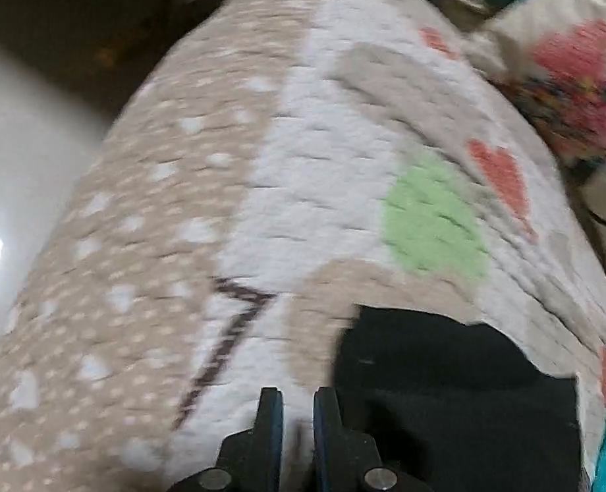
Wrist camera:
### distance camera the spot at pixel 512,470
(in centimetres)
approximately 14.7 centimetres

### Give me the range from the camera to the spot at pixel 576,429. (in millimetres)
approximately 181 millimetres

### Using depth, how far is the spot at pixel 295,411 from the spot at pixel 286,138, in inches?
approximately 4.9 inches

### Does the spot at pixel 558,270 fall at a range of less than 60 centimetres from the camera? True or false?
true

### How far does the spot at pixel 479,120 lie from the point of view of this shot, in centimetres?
approximately 29.6 centimetres

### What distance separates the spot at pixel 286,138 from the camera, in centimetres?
approximately 19.1 centimetres

